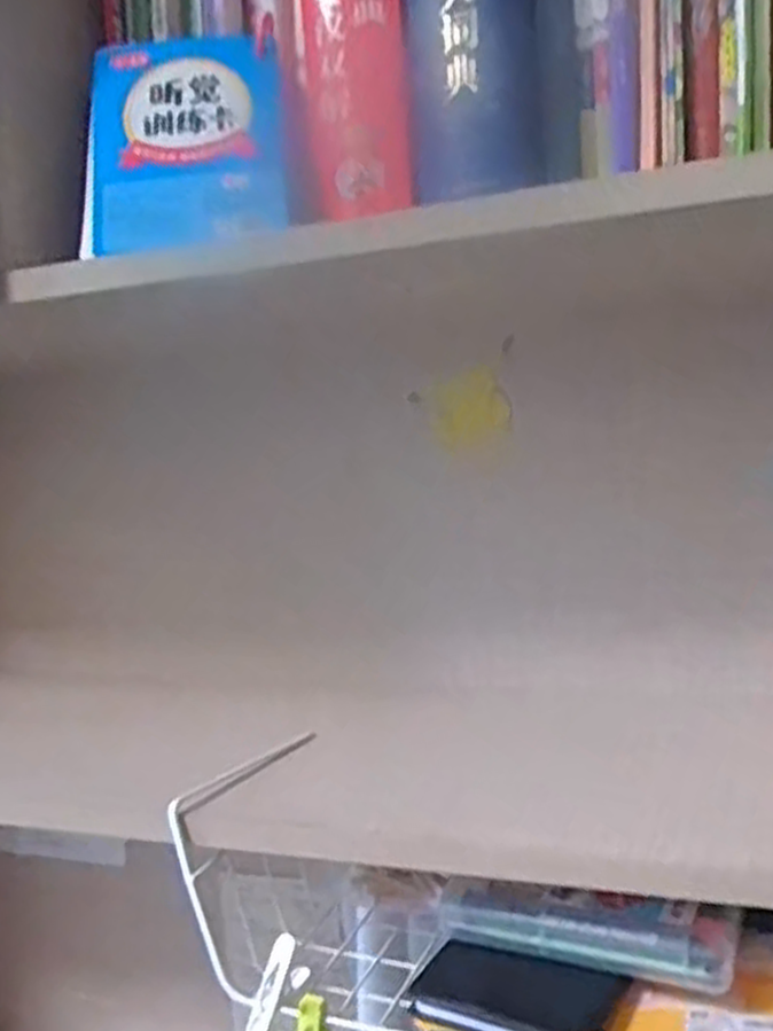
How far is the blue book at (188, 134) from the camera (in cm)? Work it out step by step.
Opposite edges: (188, 37), (188, 246)
Physical size ≈ 11.3 cm
Apparent size = 246 - 37 = 209 px
Focal length ≈ 880 px
Distance from the camera = focal length × physical size / apparent size = 880 × 11.3 / 209 = 47.6 cm
